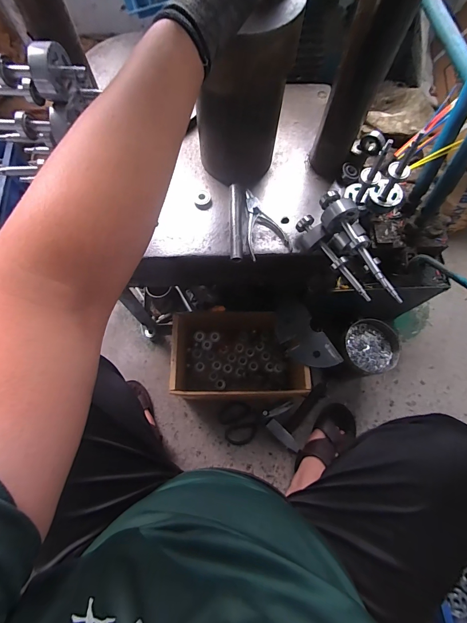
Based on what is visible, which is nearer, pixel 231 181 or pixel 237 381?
pixel 231 181

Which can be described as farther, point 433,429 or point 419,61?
point 419,61

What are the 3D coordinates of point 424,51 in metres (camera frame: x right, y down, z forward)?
(0.492, -0.669, 0.832)

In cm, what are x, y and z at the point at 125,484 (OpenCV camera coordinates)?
(-15.6, 25.0, 46.7)

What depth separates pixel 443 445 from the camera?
1.307 feet

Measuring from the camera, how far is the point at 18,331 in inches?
7.73

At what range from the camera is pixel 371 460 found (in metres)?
0.450

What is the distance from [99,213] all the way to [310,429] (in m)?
0.834

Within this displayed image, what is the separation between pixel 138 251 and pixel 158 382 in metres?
0.711

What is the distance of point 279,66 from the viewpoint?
39.0cm

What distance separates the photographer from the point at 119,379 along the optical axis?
20.48 inches

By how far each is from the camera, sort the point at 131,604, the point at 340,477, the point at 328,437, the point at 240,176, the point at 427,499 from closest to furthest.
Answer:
the point at 131,604
the point at 427,499
the point at 340,477
the point at 240,176
the point at 328,437

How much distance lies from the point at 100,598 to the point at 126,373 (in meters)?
0.721

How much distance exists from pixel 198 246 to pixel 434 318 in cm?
83.0

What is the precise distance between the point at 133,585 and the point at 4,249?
257 millimetres

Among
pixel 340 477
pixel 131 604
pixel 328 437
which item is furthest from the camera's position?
pixel 328 437

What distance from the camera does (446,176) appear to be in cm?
52.9

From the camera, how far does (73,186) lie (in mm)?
217

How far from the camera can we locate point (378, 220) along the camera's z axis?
0.663m

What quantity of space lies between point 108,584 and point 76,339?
0.591 feet

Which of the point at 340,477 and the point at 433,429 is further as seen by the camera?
the point at 340,477

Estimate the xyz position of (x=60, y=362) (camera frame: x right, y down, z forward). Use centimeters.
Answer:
(-11.2, 3.3, 20.8)

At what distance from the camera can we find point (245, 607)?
0.880 feet
